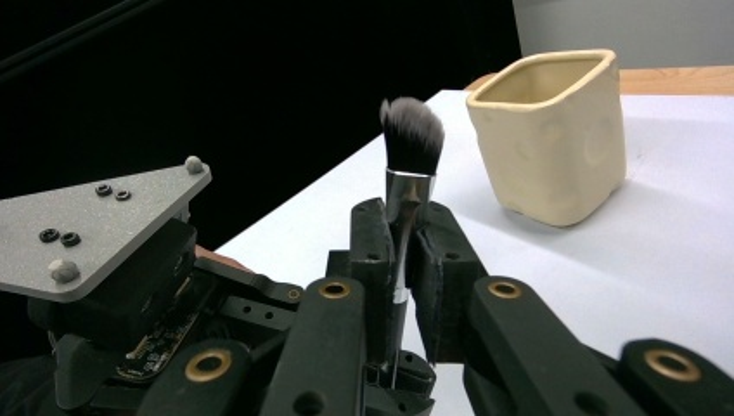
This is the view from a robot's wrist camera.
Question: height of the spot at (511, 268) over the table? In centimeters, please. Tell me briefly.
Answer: Its height is 0 centimeters.

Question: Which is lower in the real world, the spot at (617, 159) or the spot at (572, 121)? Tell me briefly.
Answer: The spot at (617, 159) is lower.

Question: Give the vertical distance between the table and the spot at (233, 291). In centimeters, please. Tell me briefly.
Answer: It's 13 centimeters up.

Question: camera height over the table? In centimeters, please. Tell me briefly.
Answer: The camera is at 22 centimeters.

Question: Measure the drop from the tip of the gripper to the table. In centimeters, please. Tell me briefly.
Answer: I'd estimate 15 centimeters.

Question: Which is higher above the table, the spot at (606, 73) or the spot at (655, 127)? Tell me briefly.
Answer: The spot at (606, 73) is higher.

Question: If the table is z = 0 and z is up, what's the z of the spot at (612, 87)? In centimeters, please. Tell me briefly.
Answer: Its height is 9 centimeters.

